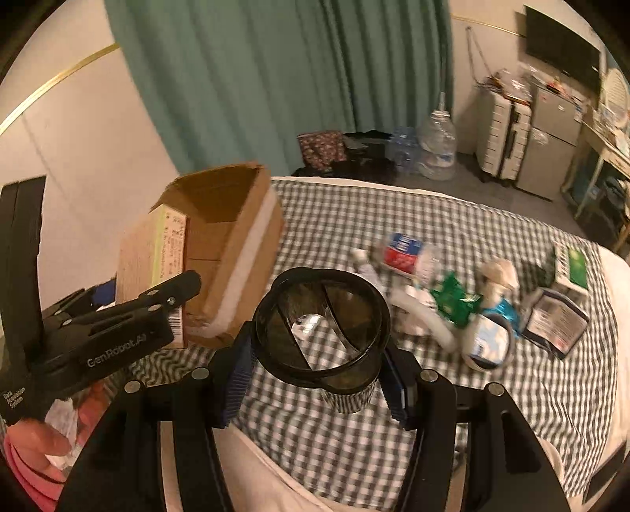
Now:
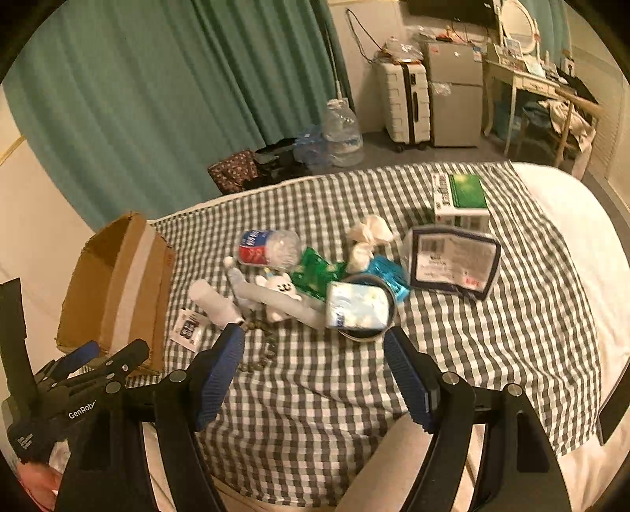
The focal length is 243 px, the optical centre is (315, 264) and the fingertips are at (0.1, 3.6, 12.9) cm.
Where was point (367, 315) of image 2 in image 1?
[494, 351]
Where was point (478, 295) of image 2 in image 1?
[560, 355]
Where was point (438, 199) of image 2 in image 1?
[559, 268]
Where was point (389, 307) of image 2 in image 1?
[507, 347]
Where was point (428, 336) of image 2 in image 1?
[522, 378]
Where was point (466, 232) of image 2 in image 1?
[573, 305]
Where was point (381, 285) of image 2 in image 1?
[506, 327]
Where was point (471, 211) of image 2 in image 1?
[579, 288]
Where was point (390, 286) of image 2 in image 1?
[511, 330]
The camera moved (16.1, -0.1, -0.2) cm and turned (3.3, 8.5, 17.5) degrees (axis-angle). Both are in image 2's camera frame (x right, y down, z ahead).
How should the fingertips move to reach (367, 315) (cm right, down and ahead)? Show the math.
Same point in image 1: (494, 351)
Lens distortion: too large to triangulate
Depth ≈ 26.6 cm
Right of the camera ≈ 6.0 cm
Down from the camera ≈ 5.8 cm
From the fingertips = (right, down, depth) − fingertips = (6.0, 5.8, 26.6) − (0.1, 3.6, 12.9) = (5.9, 2.2, 13.7) cm
If I closed now, would that point be between the fingertips? no
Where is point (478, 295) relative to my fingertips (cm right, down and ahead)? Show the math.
Same point in image 1: (560, 355)
Lens distortion: too large to triangulate
Depth ≈ 25.1 cm
Right of the camera ≈ 20.3 cm
Down from the camera ≈ 3.9 cm
From the fingertips = (right, down, depth) − fingertips = (20.3, 3.9, 25.1) − (0.1, 3.6, 12.9) = (20.2, 0.3, 12.2) cm
If I closed now, would that point be between the fingertips? no
